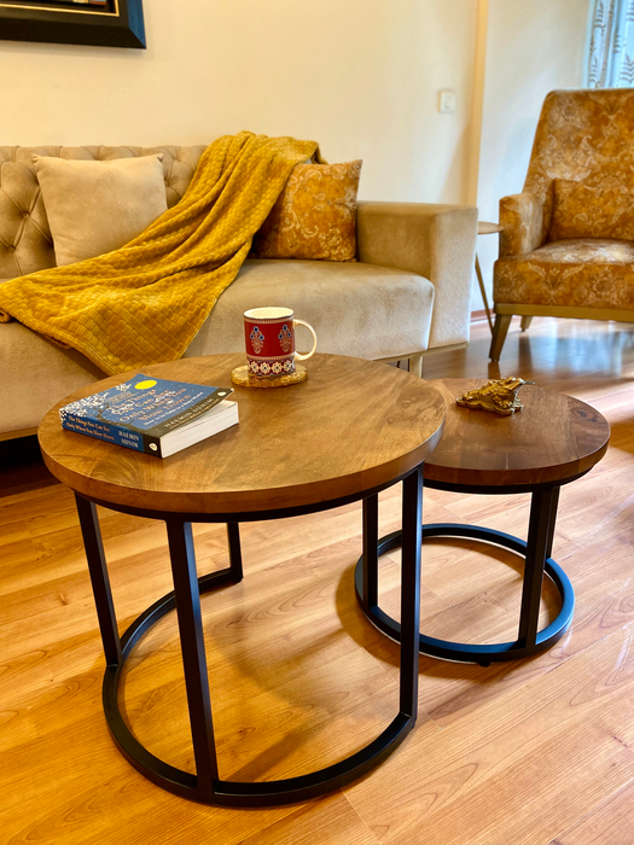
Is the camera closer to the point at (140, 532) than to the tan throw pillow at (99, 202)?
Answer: yes
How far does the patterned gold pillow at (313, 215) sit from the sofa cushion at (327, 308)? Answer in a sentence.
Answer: The estimated distance from the patterned gold pillow at (313, 215) to the sofa cushion at (327, 308) is 0.47 metres.
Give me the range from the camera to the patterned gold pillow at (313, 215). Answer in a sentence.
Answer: The estimated depth of the patterned gold pillow at (313, 215) from the camera is 2.98 metres.
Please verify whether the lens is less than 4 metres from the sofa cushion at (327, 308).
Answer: yes
